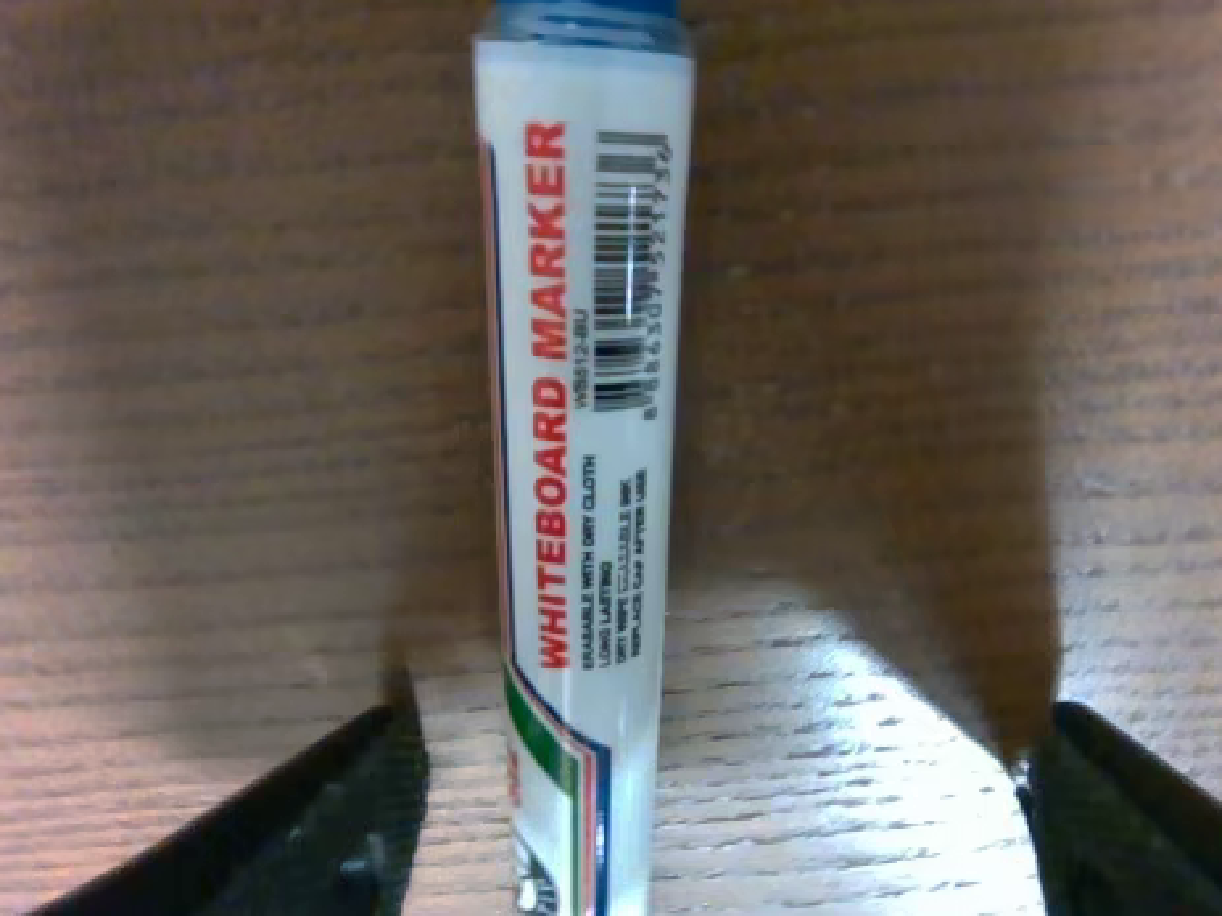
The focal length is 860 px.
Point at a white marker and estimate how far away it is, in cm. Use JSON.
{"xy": [587, 69], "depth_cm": 5.8}
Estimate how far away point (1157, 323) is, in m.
0.081
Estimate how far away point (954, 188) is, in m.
0.076
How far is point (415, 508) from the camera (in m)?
0.086
